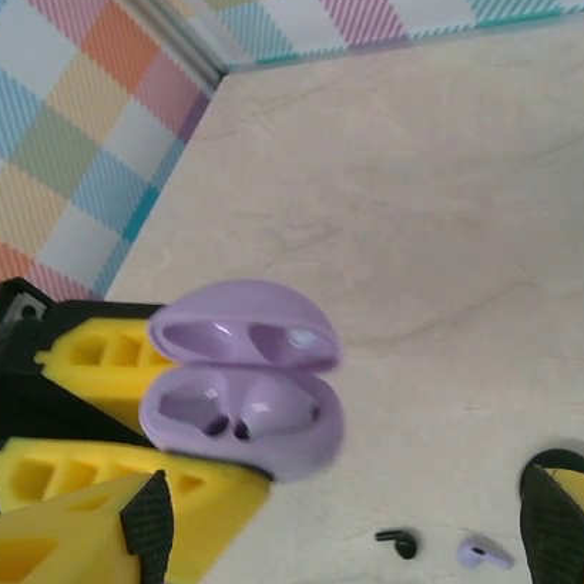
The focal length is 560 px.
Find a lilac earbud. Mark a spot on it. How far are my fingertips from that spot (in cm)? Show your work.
Where the fingertips would meet: at (345, 500), depth ≈ 9.3 cm
Lilac earbud: at (477, 550), depth ≈ 34.3 cm
Ahead = object depth - fingertip depth = 34.3 - 9.3 = 25.0 cm
Right of the fingertips ≈ 8.6 cm
Down from the fingertips ≈ 12.6 cm
Distance = √(ahead² + right² + down²) = √(25.0² + 8.6² + 12.6²) = 29.3 cm
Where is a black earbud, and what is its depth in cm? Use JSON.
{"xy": [405, 540], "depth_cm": 37.2}
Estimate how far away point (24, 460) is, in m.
0.13
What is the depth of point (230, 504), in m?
0.13
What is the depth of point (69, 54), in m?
0.70
